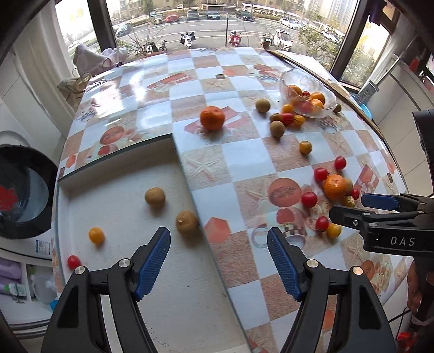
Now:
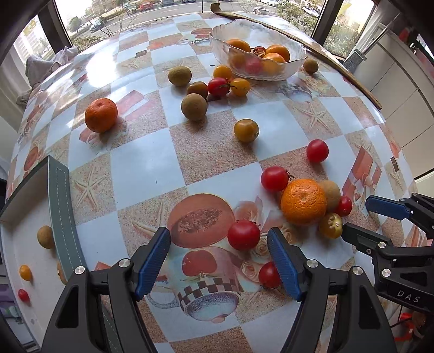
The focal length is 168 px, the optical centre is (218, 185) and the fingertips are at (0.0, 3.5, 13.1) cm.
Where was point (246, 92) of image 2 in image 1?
[301, 124]
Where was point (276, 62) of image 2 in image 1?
[319, 108]
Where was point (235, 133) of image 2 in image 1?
[299, 148]
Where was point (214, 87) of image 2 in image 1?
[287, 119]
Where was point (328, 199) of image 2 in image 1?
[347, 187]
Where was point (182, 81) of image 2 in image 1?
[265, 110]
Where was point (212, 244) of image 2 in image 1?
[291, 205]
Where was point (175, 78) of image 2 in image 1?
[260, 106]
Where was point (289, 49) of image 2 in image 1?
[325, 96]
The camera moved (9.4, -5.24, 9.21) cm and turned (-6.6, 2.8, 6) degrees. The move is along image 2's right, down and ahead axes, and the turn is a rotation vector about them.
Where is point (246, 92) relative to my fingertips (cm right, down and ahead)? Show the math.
In image 1: (301, 124)
Lens distortion: too large to triangulate
Depth ≈ 16.0 cm
Right of the camera ≈ 3.1 cm
Down from the camera ≈ -10.1 cm
From the fingertips = (right, down, depth) − fingertips = (3.1, -10.1, 16.0) − (0.0, 3.5, 13.1) = (3.1, -13.6, 2.9) cm
Between the fingers? no
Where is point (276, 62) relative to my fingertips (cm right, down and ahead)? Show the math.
In image 1: (319, 108)
Lens distortion: too large to triangulate
Depth ≈ 13.0 cm
Right of the camera ≈ 6.0 cm
Down from the camera ≈ -12.6 cm
From the fingertips = (right, down, depth) − fingertips = (6.0, -12.6, 13.0) − (0.0, 3.5, 13.1) = (6.0, -16.1, -0.1) cm
Between the fingers? no
